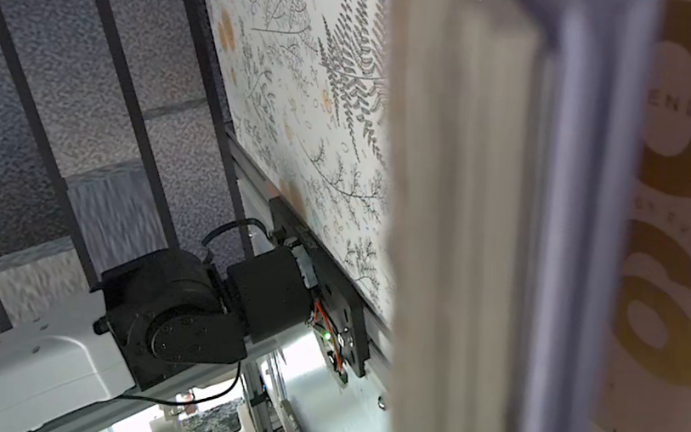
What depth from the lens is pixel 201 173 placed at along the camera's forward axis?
770 mm

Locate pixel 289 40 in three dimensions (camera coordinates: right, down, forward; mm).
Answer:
(-34, -111, 388)

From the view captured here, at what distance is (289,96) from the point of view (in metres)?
0.428

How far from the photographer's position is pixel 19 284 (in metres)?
0.739

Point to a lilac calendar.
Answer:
(483, 253)

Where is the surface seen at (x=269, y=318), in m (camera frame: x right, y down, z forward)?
(-0.052, 0.071, 0.468)

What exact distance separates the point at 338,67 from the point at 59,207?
1.694 ft

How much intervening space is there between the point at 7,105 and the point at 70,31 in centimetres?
9.3

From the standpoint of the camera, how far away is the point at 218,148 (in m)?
0.766

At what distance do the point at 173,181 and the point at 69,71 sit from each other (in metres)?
0.162

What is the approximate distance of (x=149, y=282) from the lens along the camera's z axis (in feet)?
1.468

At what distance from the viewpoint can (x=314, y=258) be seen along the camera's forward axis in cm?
47.0

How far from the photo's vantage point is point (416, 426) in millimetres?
71

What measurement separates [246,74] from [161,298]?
0.691 feet

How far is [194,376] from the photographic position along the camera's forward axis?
45.3cm
